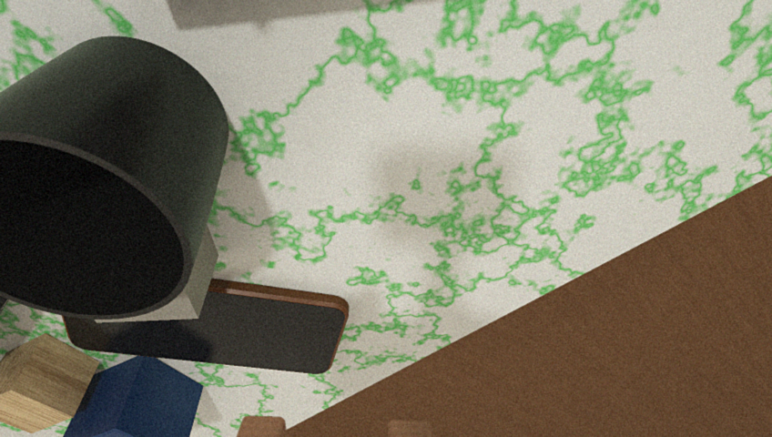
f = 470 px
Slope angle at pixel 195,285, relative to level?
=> 90°
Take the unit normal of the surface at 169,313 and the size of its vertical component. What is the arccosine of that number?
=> 0°
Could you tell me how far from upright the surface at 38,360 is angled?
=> 0°
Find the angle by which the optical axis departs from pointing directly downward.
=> 42°
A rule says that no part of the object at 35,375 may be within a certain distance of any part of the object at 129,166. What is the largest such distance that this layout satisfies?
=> 13.2 cm
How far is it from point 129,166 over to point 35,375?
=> 20.6 cm
